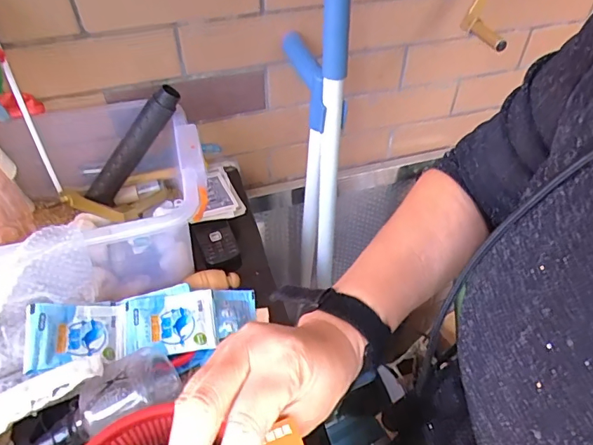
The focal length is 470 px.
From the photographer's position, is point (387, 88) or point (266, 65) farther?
point (387, 88)

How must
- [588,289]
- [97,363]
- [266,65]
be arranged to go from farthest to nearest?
[266,65] > [97,363] > [588,289]

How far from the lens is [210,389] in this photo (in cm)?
23.0

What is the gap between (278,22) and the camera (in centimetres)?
57.1

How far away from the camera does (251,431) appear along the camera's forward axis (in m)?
0.223

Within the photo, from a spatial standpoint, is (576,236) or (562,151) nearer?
(576,236)

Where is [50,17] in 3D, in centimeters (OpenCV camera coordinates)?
(-26.7, -22.2, 51.1)

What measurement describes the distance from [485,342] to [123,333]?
34.4 centimetres

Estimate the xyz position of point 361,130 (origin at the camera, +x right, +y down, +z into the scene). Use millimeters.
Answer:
(101, -142, 726)

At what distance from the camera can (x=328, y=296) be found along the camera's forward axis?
332mm

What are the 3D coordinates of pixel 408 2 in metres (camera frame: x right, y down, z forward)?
(0.138, -0.272, 0.580)

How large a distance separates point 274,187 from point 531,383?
0.551m

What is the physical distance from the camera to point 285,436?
0.242m

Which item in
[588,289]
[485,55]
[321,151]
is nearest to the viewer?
[588,289]

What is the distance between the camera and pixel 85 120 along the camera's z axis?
56.1 centimetres

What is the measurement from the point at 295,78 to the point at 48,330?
41.6cm

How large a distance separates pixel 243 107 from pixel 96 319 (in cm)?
33.1

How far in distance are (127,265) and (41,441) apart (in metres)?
0.185

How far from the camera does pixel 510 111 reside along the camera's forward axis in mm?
331

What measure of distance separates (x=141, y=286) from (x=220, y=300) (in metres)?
0.104

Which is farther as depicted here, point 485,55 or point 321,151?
point 485,55

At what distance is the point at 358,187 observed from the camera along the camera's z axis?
2.468 ft

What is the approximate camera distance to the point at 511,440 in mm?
211
